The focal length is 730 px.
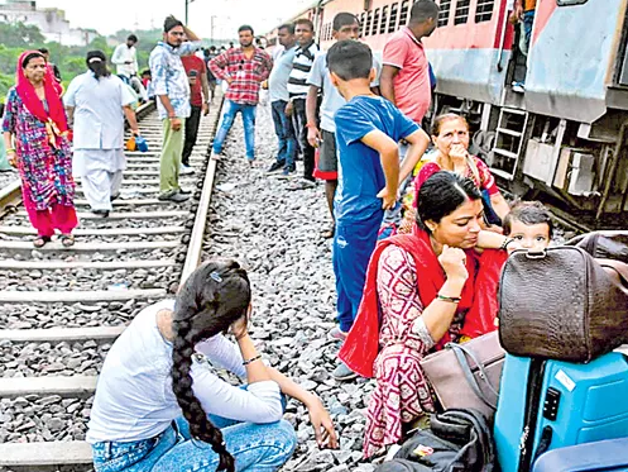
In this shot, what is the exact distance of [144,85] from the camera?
19.8 m

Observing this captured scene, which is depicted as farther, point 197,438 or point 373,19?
point 373,19

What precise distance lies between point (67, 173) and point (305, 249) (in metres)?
2.06

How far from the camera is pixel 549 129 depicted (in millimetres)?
6746

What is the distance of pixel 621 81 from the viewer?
5.33m

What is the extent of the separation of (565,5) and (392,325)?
4516 millimetres

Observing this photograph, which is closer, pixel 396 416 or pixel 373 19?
pixel 396 416

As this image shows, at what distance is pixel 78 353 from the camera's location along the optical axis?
13.6 ft

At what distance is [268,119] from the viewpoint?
17.9m

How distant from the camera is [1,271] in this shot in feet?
17.9

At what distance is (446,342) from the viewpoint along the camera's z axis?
2689 millimetres

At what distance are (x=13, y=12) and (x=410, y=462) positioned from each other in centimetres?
5682

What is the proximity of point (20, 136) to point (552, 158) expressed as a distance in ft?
14.5

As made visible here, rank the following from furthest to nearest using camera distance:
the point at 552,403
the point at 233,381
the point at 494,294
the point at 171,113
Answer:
the point at 171,113, the point at 233,381, the point at 494,294, the point at 552,403

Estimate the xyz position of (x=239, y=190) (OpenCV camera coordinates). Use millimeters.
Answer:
(-903, -553, 8932)

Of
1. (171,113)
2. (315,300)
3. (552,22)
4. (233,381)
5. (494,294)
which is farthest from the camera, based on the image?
(171,113)

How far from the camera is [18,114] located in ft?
19.4

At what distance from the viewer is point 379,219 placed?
12.8 ft

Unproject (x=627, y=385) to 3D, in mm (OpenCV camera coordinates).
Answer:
(774, 368, 1793)

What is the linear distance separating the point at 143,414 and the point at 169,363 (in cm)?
24

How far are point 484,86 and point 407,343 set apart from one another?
5799 millimetres

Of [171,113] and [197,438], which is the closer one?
[197,438]

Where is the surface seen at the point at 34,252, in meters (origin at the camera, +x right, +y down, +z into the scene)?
(-2.27, 0.13, 6.03)
